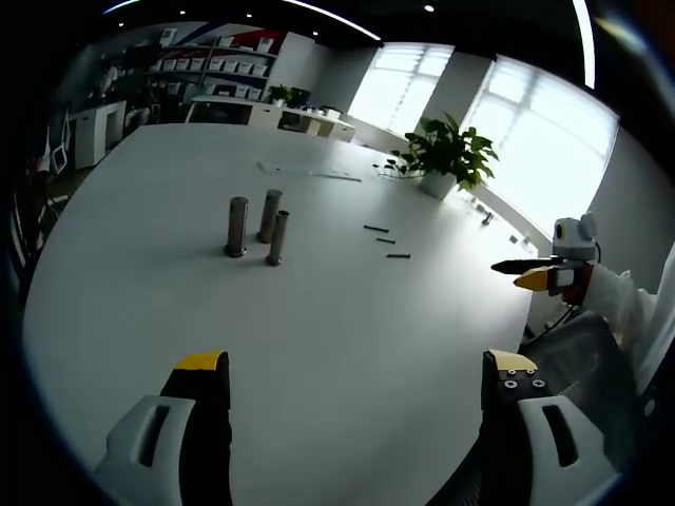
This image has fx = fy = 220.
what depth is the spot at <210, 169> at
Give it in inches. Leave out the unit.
14.2

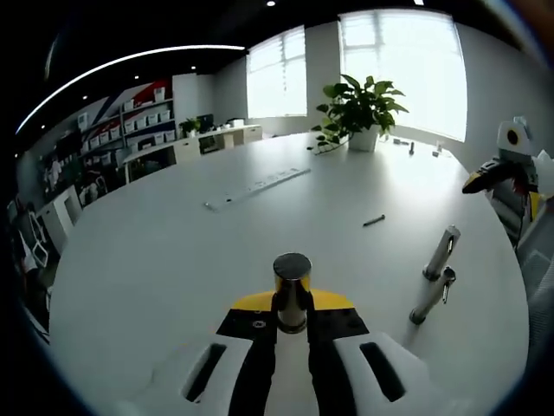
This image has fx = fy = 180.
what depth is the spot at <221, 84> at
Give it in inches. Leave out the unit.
156.2

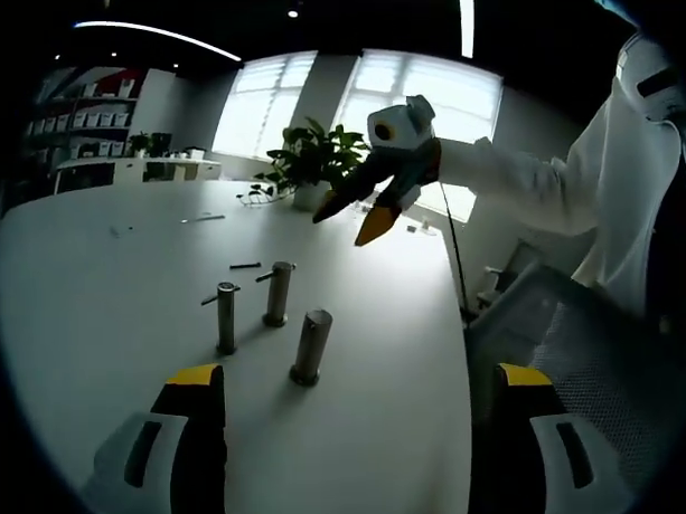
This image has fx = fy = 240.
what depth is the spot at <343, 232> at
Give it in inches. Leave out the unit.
27.9

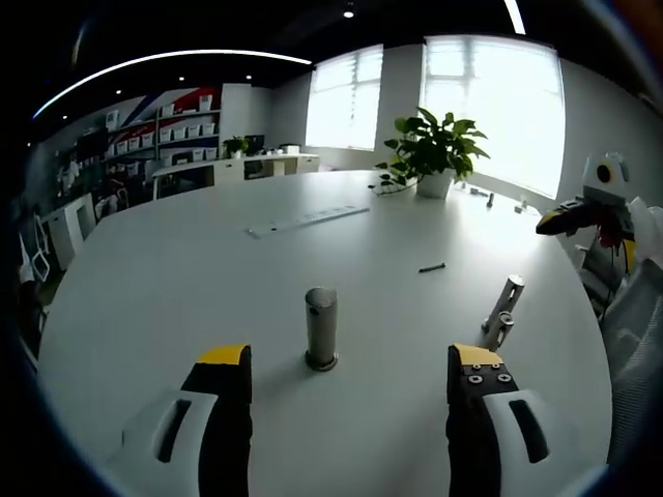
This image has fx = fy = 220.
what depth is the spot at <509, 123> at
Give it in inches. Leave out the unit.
59.8

